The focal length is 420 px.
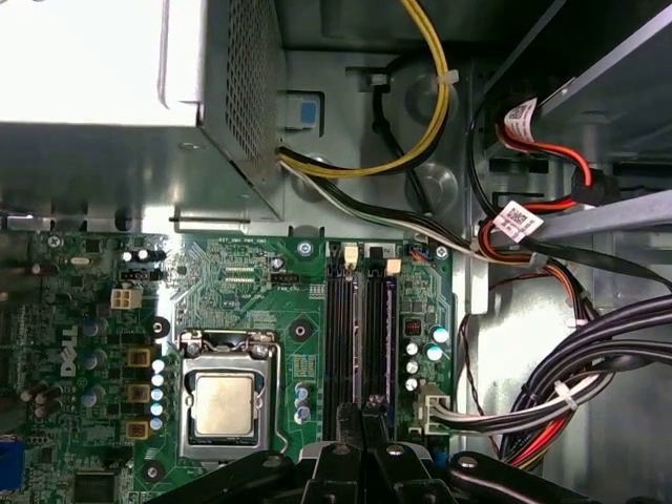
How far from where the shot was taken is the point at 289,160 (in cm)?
20.8

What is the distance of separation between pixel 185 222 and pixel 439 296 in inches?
5.60

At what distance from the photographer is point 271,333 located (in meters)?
0.22

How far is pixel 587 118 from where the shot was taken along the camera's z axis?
0.17 meters

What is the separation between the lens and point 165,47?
0.265ft

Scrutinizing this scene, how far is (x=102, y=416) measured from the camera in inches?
8.50

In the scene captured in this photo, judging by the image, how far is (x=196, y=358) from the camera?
21.3 cm

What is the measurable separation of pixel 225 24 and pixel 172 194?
7.8 cm

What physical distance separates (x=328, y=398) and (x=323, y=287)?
0.06m

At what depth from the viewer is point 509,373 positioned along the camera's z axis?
236 mm

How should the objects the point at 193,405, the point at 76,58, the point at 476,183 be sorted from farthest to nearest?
the point at 193,405 → the point at 476,183 → the point at 76,58

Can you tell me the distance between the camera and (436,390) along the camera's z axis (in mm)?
204

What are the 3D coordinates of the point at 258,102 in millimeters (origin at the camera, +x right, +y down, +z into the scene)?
(-27, -55, 148)

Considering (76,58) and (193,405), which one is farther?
(193,405)

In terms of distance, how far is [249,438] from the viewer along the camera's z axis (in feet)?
0.70

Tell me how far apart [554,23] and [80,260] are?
247mm

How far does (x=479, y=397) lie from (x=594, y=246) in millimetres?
106

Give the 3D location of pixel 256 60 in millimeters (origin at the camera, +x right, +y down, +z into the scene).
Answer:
(-27, -68, 142)

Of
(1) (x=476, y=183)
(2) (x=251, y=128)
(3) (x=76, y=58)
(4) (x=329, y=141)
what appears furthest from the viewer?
(4) (x=329, y=141)

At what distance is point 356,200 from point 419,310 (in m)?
0.07

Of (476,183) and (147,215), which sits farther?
(147,215)

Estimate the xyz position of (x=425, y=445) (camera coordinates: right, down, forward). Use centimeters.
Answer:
(4.5, 9.3, 20.6)

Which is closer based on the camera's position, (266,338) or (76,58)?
(76,58)
